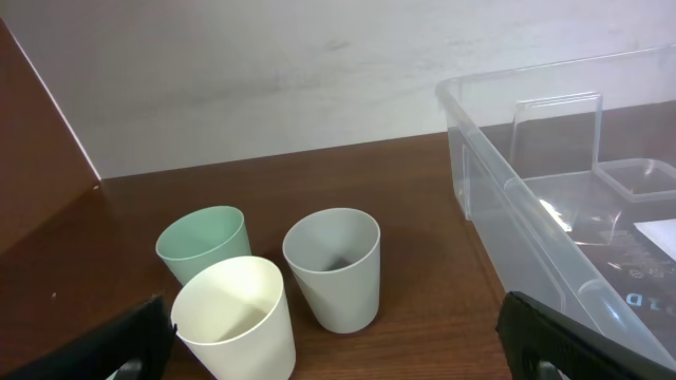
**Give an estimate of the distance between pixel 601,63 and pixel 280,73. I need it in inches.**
It's about 17.5 inches.

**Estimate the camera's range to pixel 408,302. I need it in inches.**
That's 12.0 inches.

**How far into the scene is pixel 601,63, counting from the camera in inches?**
It's roughly 14.4 inches from the lens.

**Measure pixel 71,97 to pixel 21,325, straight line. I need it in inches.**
Looks like 17.3 inches.

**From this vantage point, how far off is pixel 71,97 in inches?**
Close to 24.7 inches.

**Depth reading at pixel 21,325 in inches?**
Close to 14.3 inches.

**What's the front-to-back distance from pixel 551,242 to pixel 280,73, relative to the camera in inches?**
Depth difference is 16.3 inches.

